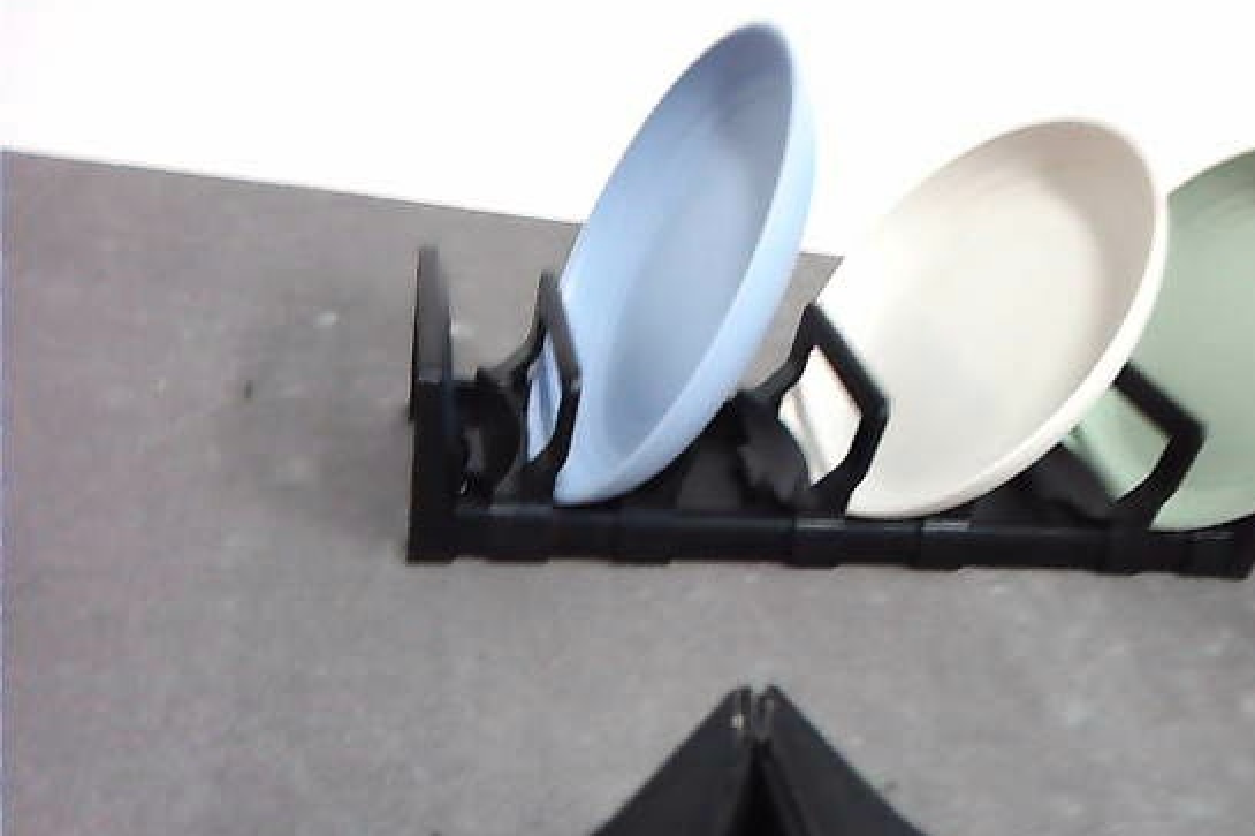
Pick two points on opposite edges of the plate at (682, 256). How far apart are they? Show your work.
Actual size ~ 18.3 cm
Edge pixels: (563, 500), (789, 49)
Size in the image = sqrt((789 - 563)**2 + (500 - 49)**2) = 504 px
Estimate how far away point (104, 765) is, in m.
0.289
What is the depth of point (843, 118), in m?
0.745
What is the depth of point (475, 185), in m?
0.699
